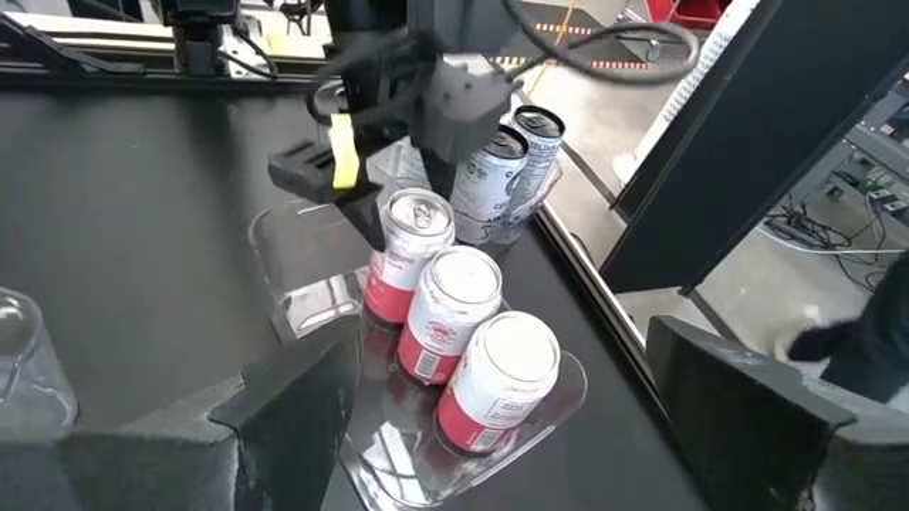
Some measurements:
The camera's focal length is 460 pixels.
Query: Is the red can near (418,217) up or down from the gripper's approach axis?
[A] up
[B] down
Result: B
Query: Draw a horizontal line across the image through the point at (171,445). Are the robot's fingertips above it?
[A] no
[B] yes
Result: B
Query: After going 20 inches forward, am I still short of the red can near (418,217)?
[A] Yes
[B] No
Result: B
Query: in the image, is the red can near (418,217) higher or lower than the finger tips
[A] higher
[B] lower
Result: A
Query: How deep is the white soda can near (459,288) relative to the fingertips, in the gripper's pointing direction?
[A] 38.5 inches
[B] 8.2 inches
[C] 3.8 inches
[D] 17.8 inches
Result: B
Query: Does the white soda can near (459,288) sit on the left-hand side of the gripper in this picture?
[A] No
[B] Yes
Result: B
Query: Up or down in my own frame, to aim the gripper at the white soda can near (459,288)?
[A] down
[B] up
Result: A
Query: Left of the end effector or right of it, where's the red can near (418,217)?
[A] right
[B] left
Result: B
